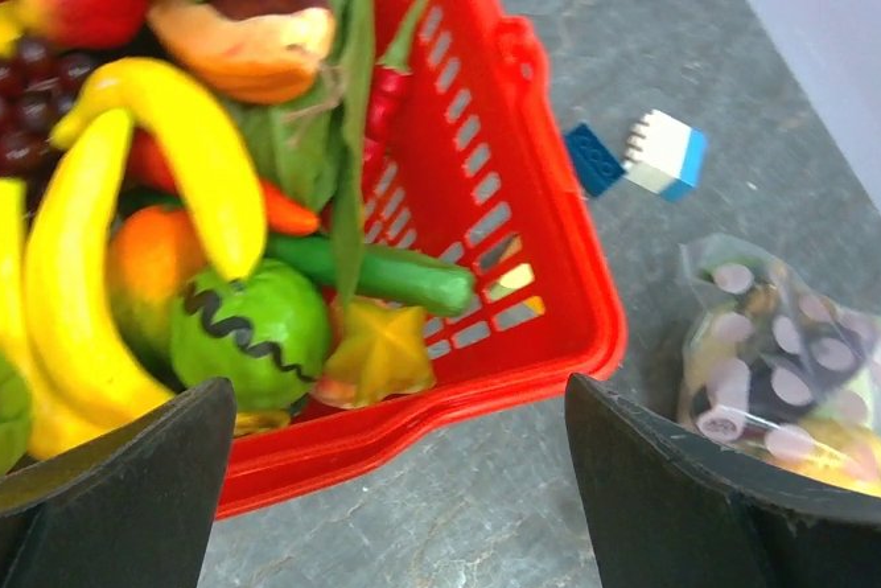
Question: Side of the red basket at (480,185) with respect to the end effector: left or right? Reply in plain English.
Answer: I'm going with right.

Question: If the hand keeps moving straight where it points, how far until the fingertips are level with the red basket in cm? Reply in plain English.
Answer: The red basket: 14.5 centimetres.

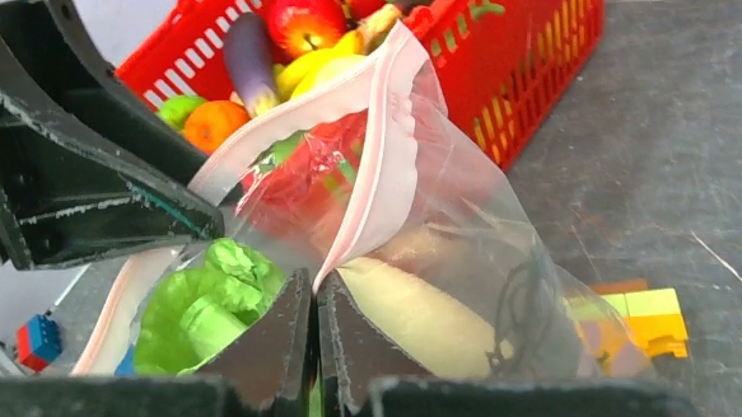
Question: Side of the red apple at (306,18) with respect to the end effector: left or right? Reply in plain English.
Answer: I'm going with left.

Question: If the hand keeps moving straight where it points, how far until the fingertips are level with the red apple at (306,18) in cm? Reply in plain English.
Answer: The red apple at (306,18): 39.8 centimetres.

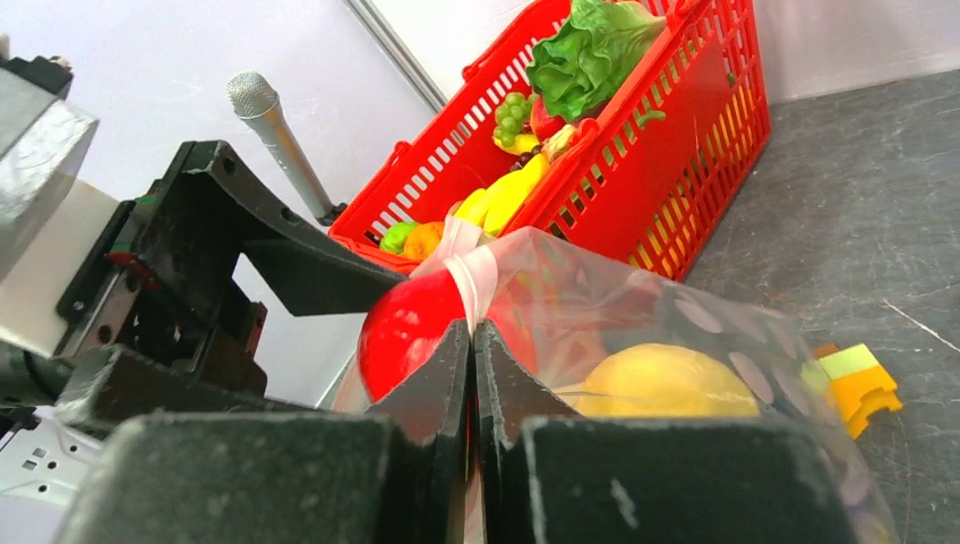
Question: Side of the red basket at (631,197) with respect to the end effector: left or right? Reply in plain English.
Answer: I'm going with right.

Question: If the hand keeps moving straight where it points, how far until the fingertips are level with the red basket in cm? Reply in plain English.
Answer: The red basket: 23.6 centimetres.

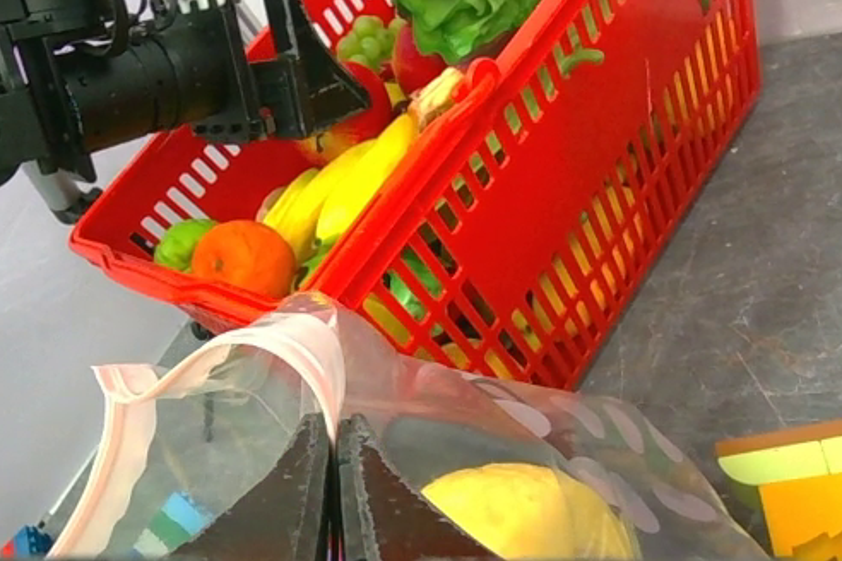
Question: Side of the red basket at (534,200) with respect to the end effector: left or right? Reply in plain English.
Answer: I'm going with right.

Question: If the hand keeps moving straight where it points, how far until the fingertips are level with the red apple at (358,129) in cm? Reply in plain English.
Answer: The red apple at (358,129): 38.9 centimetres.

